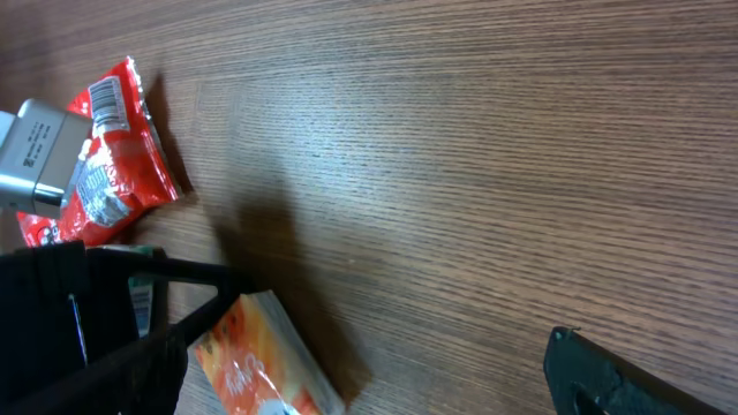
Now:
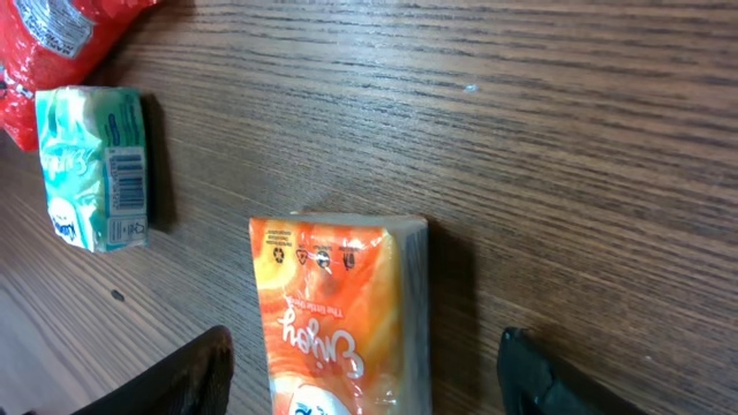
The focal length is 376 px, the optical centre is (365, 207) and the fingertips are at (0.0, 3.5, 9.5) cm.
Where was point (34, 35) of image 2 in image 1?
[89, 216]
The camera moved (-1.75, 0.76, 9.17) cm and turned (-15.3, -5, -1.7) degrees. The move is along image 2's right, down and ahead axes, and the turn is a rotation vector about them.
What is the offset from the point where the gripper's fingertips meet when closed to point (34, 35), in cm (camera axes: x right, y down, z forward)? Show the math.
In image 1: (89, 216)
Lens distortion: small
With the camera's turn undone = (89, 216) rotated by (15.3, 5, 1.7) degrees = (130, 109)
Parallax in x = 130 - 34 = 96 px
Pixels from centre = 130 - 365 = -235 px
Depth = (focal length × move right - pixels from centre × move ahead) / parallax = (376 × (-1.75) - (-235) × 9.17) / 96 = (-658 - (-2154.95)) / 96 = 1496.95 / 96 = 15.6 cm
Right of the camera ≈ -13.9 cm
Down from the camera ≈ -7.2 cm
Offset = (right, down, depth) - fingertips = (-13.9, -7.2, 15.6) - (0.0, 3.5, 9.5) = (-13.9, -10.7, 6.1) cm
Is that point where the fingertips would close? no
